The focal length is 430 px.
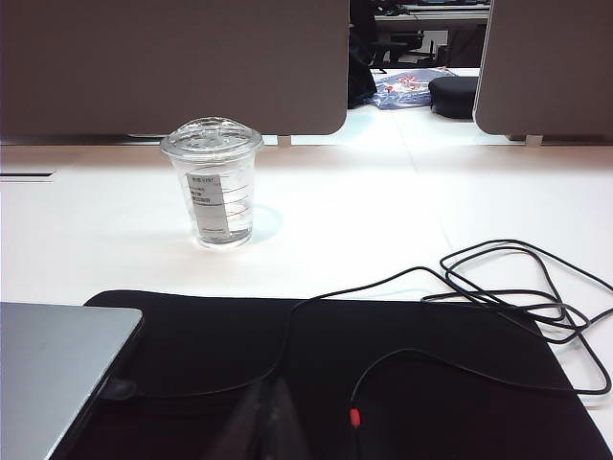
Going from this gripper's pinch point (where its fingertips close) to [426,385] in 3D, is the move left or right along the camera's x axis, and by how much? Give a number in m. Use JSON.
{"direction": "right", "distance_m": 0.084}

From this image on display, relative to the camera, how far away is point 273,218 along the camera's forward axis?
1.675 ft

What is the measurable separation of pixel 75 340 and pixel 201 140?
206 millimetres

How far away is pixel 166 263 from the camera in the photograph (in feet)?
1.417

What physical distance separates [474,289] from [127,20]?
0.602 metres

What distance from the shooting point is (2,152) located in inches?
29.04

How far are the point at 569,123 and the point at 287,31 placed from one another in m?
0.468

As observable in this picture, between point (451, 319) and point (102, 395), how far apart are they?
0.251 metres

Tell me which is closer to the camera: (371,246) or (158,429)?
(158,429)

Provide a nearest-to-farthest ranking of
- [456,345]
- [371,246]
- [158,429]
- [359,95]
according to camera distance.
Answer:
[158,429]
[456,345]
[371,246]
[359,95]

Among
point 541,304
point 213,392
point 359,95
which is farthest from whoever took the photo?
point 359,95

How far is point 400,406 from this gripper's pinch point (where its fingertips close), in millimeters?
201

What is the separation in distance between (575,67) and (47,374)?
753 millimetres

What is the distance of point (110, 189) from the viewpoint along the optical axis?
1.951ft

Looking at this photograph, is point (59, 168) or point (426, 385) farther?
point (59, 168)

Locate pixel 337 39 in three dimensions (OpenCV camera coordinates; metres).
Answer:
(0.038, -0.278, 0.643)

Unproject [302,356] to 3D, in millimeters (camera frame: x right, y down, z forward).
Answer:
(-7, 91, 309)

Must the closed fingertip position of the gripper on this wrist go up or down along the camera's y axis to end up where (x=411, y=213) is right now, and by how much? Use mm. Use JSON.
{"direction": "up", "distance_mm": 56}

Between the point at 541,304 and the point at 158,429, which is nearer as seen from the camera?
the point at 158,429

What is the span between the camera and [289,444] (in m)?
0.078

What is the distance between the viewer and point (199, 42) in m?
0.653

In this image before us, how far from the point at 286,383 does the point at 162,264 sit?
0.665ft

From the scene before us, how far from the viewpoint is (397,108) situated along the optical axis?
963 millimetres

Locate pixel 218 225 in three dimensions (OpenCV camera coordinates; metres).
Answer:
(-0.093, -0.003, 0.436)

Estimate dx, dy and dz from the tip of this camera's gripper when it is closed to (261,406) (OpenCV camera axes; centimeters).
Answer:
(-2.3, 7.4, 17.6)

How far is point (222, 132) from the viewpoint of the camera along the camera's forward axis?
430mm

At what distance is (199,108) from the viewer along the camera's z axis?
2.331 ft
